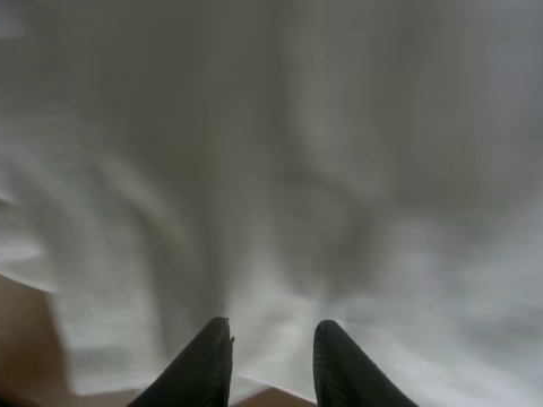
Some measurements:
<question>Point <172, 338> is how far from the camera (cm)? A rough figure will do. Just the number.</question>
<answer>18</answer>
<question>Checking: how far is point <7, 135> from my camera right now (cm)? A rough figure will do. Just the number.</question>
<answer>15</answer>
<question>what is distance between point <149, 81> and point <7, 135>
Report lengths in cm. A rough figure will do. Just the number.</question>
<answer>8</answer>
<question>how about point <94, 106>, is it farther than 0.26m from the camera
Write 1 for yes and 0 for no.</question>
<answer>0</answer>
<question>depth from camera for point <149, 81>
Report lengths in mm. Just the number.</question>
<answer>117</answer>
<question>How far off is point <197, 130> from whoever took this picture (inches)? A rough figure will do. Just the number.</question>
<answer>5</answer>
